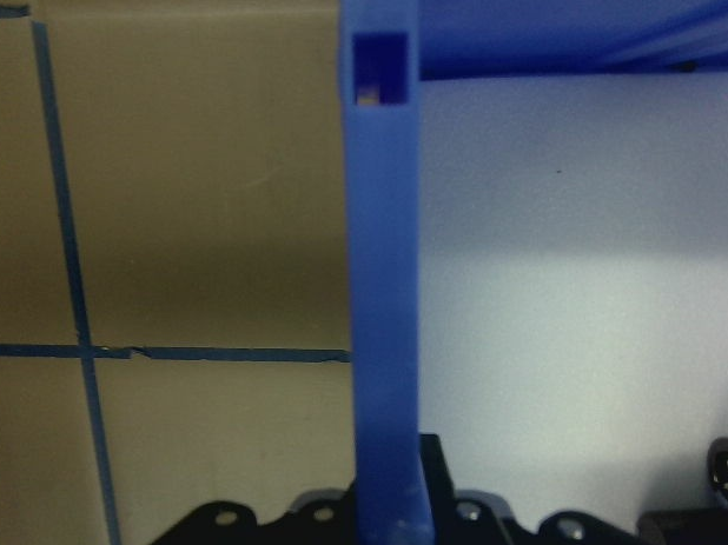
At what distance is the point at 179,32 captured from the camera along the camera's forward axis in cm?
35.4

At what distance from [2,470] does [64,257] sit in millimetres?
195

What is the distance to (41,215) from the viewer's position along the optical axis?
0.389m

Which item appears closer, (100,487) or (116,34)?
(116,34)

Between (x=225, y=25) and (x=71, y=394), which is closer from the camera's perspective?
(x=225, y=25)

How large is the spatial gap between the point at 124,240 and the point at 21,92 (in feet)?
0.391

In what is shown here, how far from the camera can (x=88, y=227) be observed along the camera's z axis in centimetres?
38.9

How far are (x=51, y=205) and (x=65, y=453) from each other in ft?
0.656

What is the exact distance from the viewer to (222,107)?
0.364 meters

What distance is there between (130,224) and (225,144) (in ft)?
0.299

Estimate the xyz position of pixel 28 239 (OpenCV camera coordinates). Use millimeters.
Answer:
(-243, -24, 394)

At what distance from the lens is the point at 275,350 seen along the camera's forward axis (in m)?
0.403

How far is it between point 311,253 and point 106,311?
161 millimetres

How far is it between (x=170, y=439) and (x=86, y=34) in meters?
0.298

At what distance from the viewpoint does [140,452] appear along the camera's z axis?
431 mm

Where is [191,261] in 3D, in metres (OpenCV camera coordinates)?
(-0.124, -0.008, 0.391)

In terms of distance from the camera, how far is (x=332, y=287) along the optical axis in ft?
1.276

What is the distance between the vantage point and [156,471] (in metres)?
0.434

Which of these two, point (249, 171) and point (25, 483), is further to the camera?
point (25, 483)

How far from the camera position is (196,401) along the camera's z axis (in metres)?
0.417

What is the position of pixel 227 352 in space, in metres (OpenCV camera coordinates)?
(-0.101, 0.060, 0.405)
